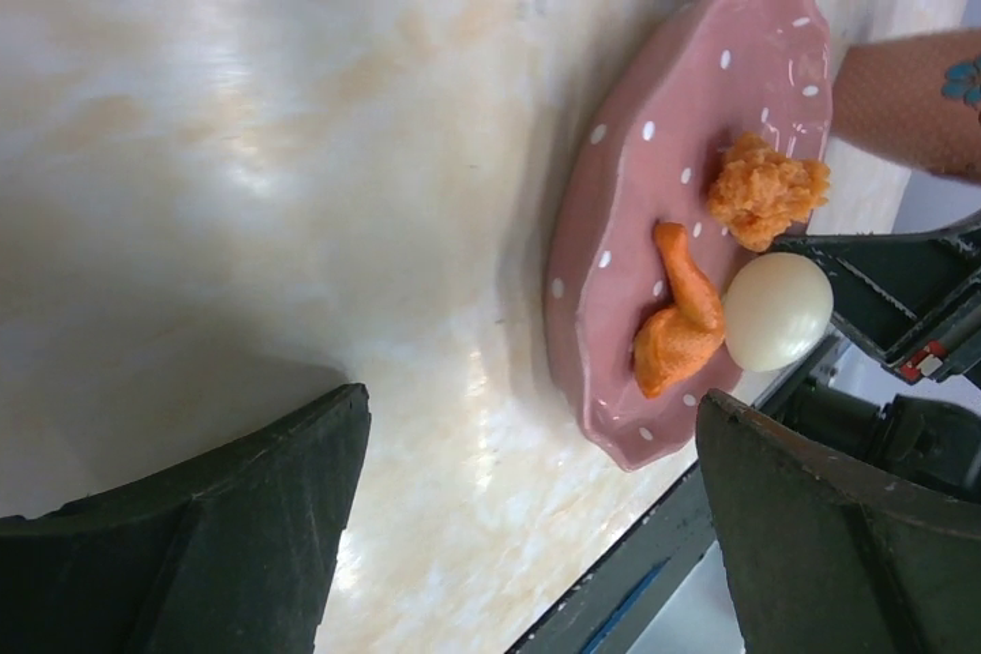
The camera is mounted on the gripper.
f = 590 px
<question>If the camera pans steadily, which direction, right or left, keeps the egg near (780, 299) in view the longest?</question>
<answer>right</answer>
<question>Which side of the frame should the arm head for if it wants to touch the pink dotted plate near (724, 78): left or right?</question>
<answer>right</answer>
